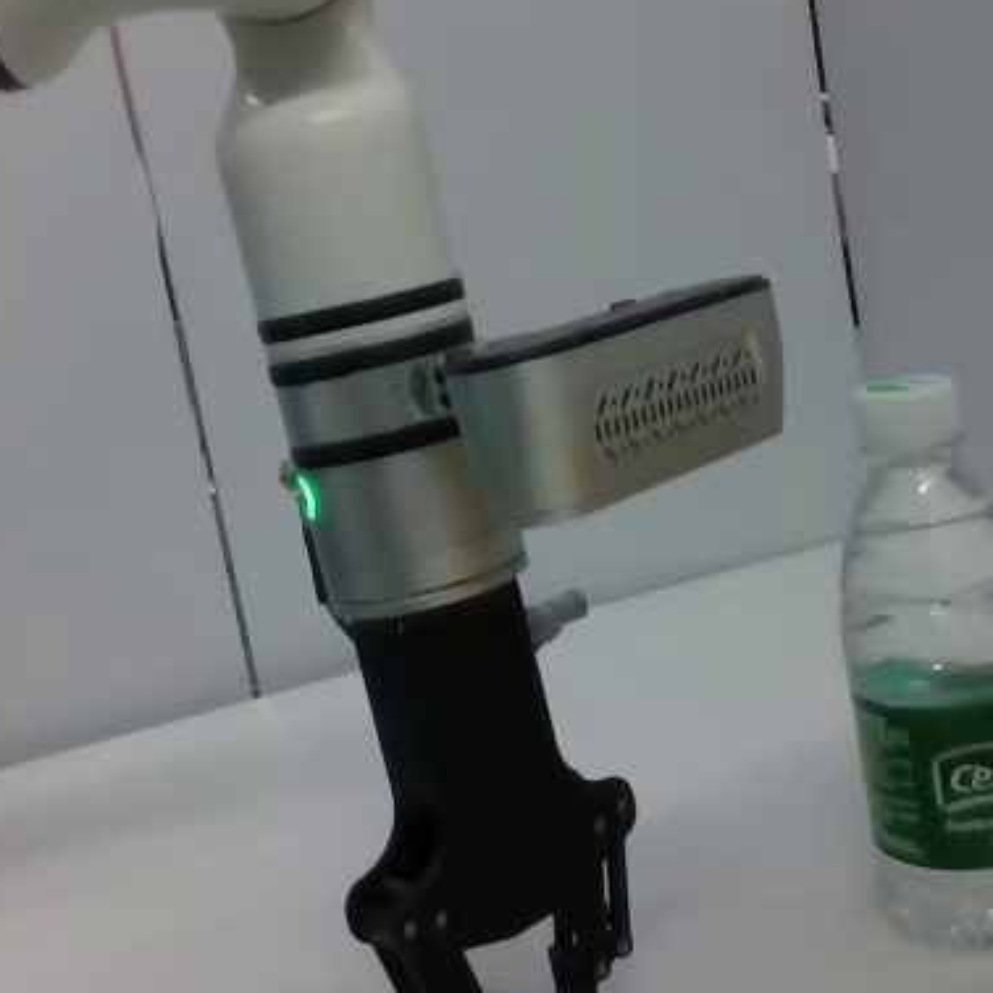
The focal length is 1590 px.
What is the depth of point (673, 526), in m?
0.985
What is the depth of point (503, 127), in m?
0.914
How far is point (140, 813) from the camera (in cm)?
75.6
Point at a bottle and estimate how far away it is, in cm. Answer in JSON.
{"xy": [936, 608], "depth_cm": 49.4}
